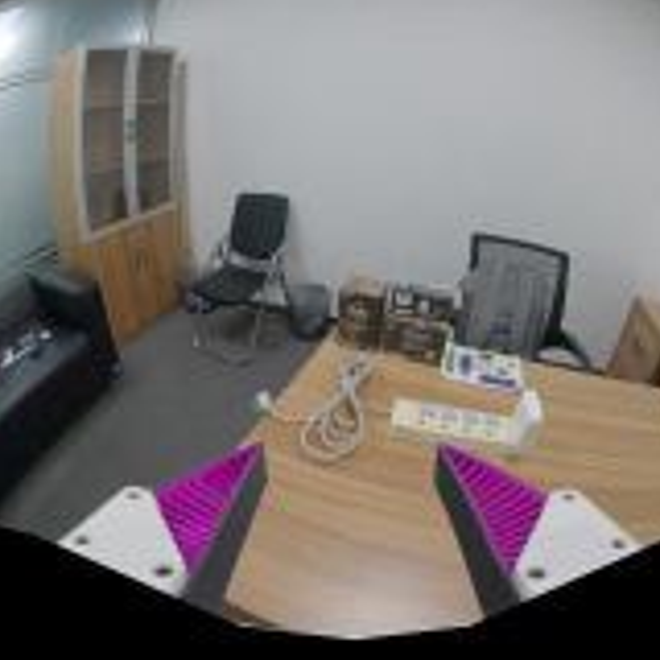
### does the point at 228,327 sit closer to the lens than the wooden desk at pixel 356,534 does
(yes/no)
no

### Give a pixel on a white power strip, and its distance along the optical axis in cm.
464,418, 61 centimeters

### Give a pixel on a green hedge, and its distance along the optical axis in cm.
no green hedge in view

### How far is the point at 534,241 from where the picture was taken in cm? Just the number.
161

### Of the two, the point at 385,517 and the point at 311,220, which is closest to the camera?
point at 385,517

